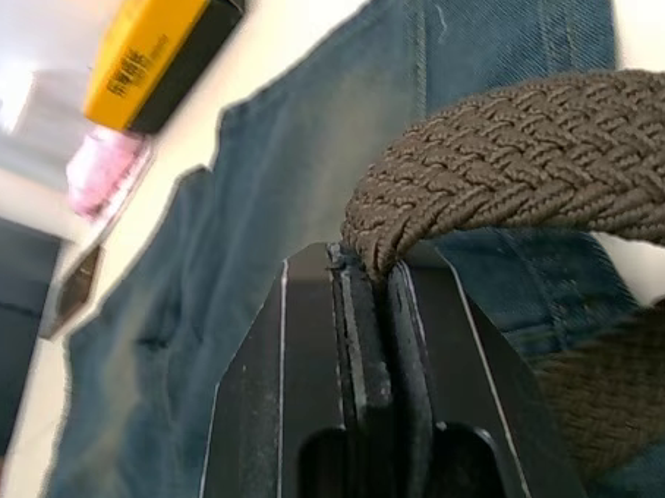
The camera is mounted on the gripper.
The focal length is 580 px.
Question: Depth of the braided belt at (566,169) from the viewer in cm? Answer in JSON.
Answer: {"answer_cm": 7.0}

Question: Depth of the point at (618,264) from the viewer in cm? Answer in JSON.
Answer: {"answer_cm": 13.0}

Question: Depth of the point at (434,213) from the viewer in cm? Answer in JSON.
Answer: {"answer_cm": 7.4}

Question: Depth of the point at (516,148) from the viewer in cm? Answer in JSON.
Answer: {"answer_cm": 7.3}

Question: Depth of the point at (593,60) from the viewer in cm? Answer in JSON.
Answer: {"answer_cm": 16.7}

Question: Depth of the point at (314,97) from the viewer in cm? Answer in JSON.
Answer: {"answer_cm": 32.5}

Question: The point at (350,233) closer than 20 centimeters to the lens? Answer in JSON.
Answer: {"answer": true}

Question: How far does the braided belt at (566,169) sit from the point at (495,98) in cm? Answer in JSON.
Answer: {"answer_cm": 1.4}

